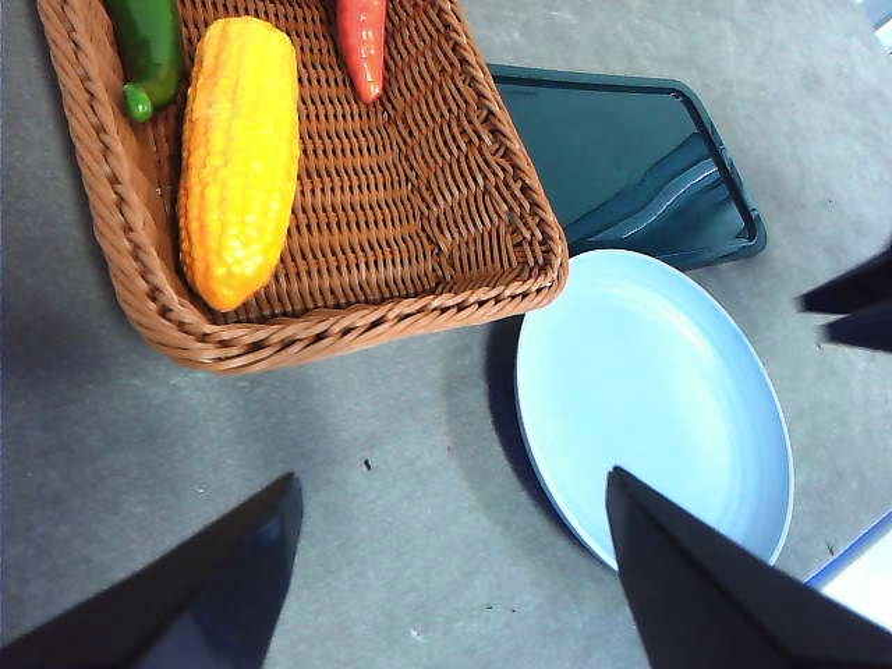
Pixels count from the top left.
Prompt: State the gripper-frame displacement from the fingertips to the carrot. (Unit: centimetres) Digits only. Positive means left and down and forward.
Response: (5.3, -10.0, 28.6)

Prompt: Horizontally speaking, is the green vegetable right of the tool tip? True or false?
Response: False

Prompt: Measure the sideways offset of the corn from the jaws. (Unit: centimetres) Digits only. Positive means left.
Response: 8.9

Prompt: What about the basket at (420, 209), within 40 cm of the jaw tips? True or false?
Response: True

Prompt: By how much should the gripper move forward to bring its tips level with the green vegetable? (Unit: centimetres) Digits only.
Response: 19.8

Prompt: Measured only along the gripper's pointing direction, how far away from the fingertips is the corn? (Unit: centimetres) Digits only.
Response: 16.2

